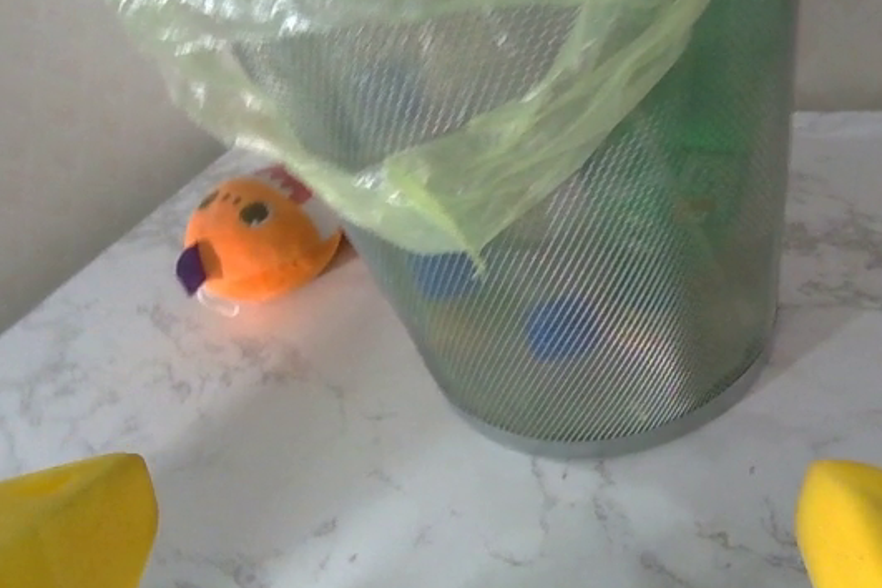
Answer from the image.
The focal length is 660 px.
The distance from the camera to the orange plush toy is 47.1 cm.
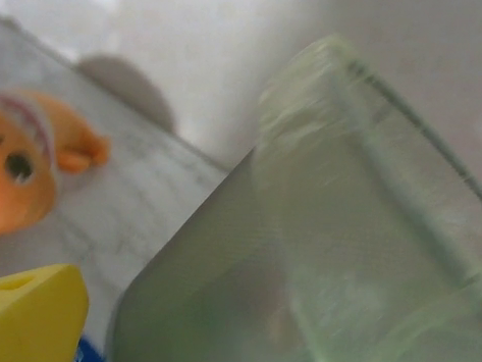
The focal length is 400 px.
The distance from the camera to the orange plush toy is 29.1 cm.
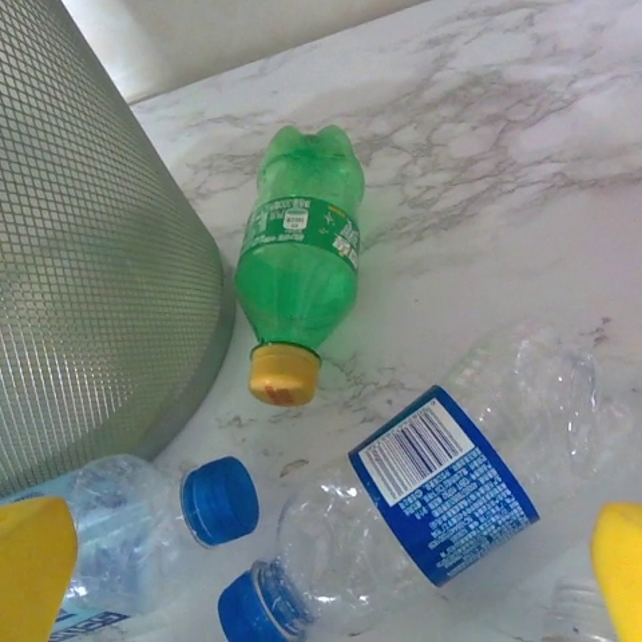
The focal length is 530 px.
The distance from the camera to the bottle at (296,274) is 24.0 cm.
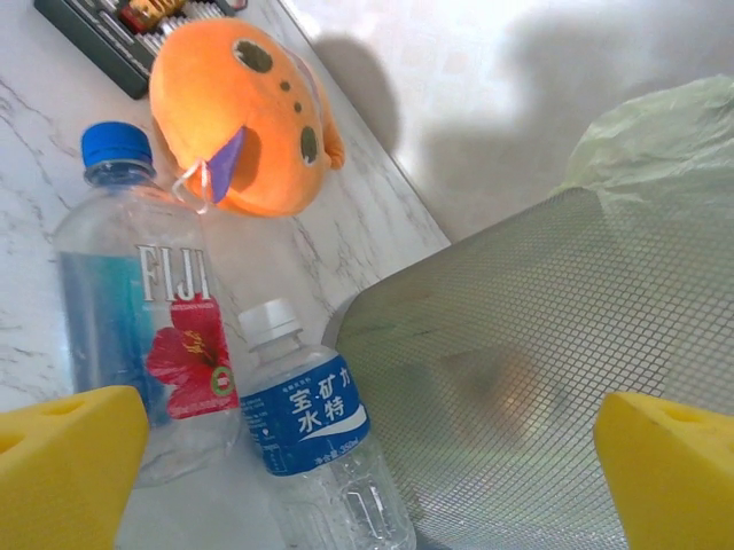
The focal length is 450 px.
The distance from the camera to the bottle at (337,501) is 23.0 cm.
